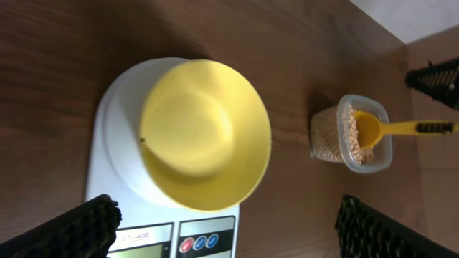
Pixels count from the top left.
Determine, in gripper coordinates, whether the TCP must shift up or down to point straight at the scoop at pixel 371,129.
down
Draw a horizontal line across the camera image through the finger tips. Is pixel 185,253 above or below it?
below
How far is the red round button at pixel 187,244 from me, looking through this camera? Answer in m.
0.229 metres
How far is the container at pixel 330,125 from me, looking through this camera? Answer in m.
0.360 metres
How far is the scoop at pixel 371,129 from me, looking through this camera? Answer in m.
0.400 metres
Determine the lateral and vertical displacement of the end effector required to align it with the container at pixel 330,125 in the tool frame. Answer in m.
0.155 metres to the right; 0.081 metres down
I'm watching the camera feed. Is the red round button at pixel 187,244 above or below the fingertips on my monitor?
below
